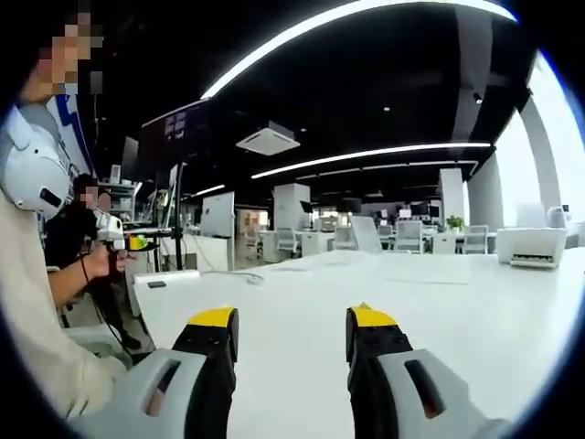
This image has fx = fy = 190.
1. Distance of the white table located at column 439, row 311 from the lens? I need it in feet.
around 0.9ft
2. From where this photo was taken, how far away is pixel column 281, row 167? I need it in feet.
around 15.4ft
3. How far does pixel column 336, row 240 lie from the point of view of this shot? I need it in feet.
around 12.8ft
